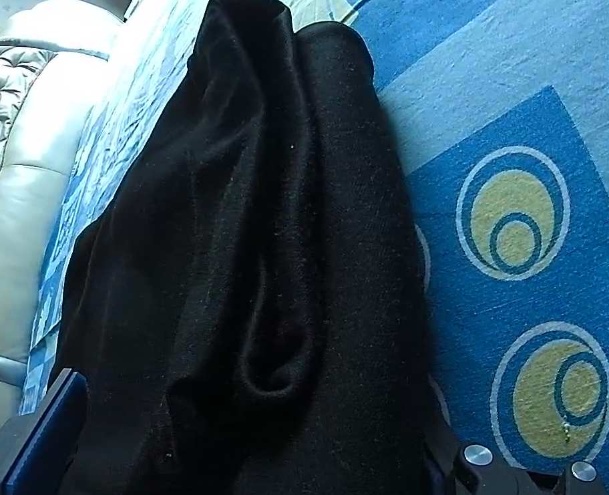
Say whether the spot at pixel [311, 395] is located less than 90 mm from the camera that shot this. Reply YES or NO.

YES.

The spot at pixel [49, 335] is how far from the camera? [millimeters] Answer in a sentence.

The z-distance from the camera to the spot at pixel [49, 335] is 662 mm.

From the camera's viewpoint, is the spot at pixel [37, 111] closer in than the spot at pixel [216, 365]? Reply YES or NO.

NO.

camera to the spot at pixel [523, 302] distance pls
[millimeters] Answer in a sentence.

By my estimate, the spot at pixel [523, 302] is 89 mm from the camera.

Is the separation between the spot at pixel [449, 210] and the camera under 50 mm? Reply YES or NO.

NO.

Are the camera and the spot at pixel [253, 107] less than 51 mm apart? Reply YES or NO.

NO.

